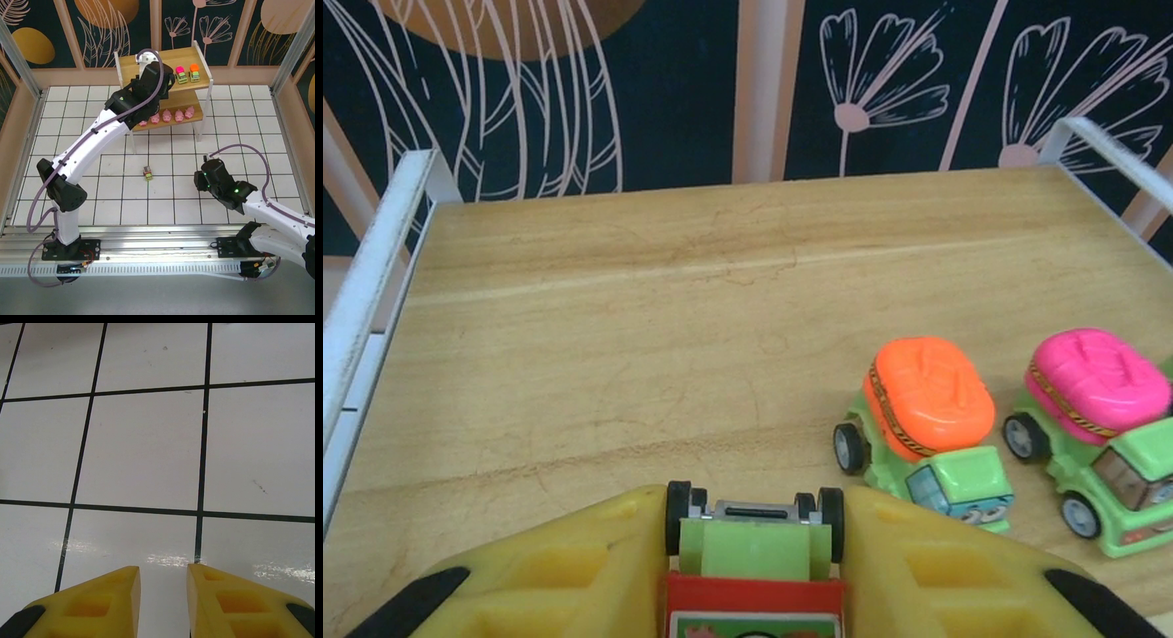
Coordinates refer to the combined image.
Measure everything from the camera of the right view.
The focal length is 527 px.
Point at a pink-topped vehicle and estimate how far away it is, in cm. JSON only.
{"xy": [1099, 425], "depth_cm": 12.6}
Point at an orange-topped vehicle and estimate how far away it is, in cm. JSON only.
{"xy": [928, 421], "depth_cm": 11.9}
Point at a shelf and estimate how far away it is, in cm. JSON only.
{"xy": [655, 332], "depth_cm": 17.5}
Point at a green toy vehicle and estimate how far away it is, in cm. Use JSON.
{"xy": [751, 553], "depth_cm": 8.0}
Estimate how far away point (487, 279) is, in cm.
18.7
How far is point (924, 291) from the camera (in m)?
0.195
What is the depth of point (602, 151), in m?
0.422
